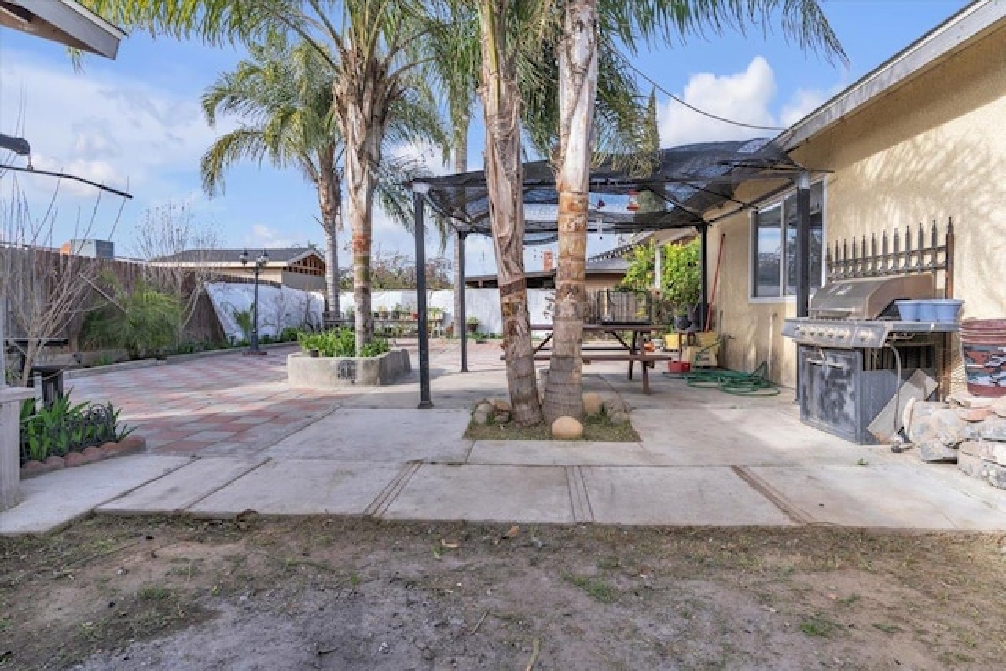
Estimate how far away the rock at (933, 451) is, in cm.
402.7
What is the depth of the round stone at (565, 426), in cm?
485.2
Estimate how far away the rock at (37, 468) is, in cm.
385.4
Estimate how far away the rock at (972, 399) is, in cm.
390.0
